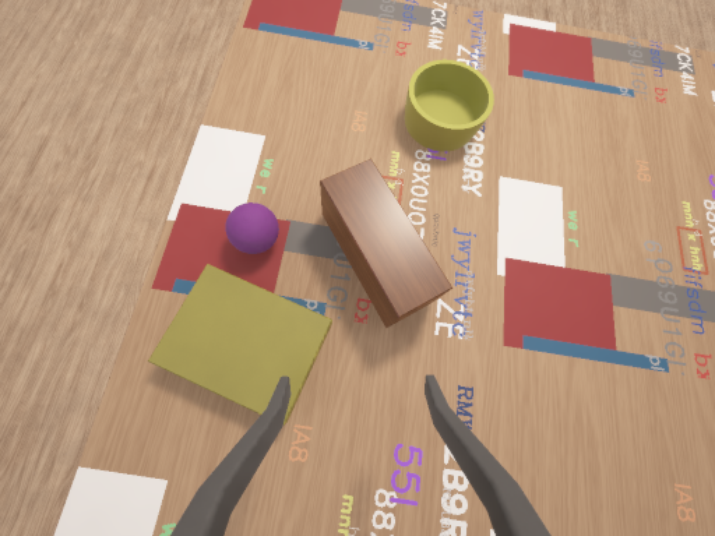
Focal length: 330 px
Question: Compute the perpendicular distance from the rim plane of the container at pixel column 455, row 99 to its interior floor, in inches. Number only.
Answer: 1.1

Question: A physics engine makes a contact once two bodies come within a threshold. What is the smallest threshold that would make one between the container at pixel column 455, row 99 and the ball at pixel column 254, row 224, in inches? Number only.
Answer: 5.9

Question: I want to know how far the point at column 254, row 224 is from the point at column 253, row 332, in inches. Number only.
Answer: 3.1

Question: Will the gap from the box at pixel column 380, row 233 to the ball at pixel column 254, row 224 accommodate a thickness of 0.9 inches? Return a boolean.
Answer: True

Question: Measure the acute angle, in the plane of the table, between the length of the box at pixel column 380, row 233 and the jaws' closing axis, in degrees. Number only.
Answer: 62

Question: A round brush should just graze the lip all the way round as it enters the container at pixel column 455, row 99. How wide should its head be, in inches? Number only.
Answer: 2.7

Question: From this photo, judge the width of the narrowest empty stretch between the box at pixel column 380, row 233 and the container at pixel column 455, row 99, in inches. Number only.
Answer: 2.9

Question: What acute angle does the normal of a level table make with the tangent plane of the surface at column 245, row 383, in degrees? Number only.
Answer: 90

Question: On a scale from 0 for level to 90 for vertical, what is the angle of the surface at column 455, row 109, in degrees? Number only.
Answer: 0

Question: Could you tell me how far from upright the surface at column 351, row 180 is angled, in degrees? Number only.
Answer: 90

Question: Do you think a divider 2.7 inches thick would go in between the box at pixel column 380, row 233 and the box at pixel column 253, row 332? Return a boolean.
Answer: False

